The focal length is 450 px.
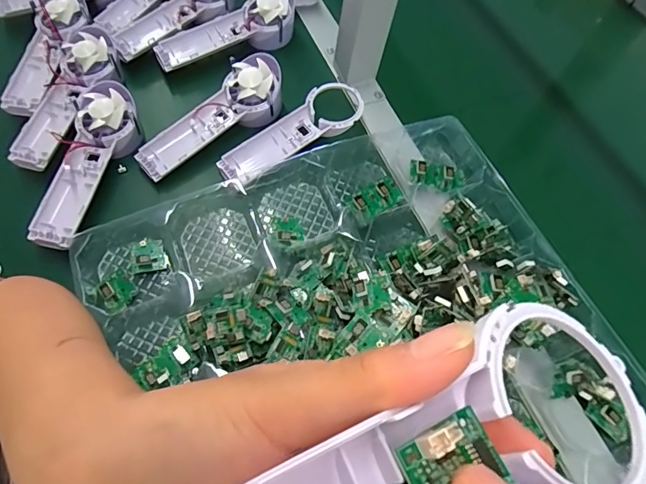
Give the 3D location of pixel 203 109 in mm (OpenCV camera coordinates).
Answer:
(-126, -140, 452)

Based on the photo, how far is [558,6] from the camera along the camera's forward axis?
31.92 inches

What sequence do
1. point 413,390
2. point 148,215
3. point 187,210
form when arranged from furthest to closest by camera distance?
1. point 187,210
2. point 148,215
3. point 413,390

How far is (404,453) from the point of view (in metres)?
0.126

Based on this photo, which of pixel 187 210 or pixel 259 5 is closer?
pixel 187 210

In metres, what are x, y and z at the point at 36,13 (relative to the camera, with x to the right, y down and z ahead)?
(-0.338, -0.270, 0.473)

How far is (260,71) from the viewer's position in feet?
1.504

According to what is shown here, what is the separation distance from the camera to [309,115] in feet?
1.576

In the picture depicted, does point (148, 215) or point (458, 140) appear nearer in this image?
point (148, 215)

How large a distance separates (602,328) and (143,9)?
0.586 m

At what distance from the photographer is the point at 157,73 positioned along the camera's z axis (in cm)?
51.7

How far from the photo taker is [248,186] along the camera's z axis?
434mm

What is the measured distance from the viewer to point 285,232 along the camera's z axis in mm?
407

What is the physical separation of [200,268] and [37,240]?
14.8 cm

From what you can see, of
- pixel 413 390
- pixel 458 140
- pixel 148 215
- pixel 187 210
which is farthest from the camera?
pixel 458 140

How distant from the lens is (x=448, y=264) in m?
0.407

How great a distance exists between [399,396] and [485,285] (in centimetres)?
28.7

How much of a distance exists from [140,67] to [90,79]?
6.8 centimetres

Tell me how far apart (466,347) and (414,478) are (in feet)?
0.117

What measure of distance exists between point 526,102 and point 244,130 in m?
0.652

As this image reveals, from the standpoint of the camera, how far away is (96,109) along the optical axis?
16.61 inches

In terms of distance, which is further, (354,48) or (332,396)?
(354,48)

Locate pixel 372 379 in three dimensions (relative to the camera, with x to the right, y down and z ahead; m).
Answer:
(0.013, 0.037, 0.129)
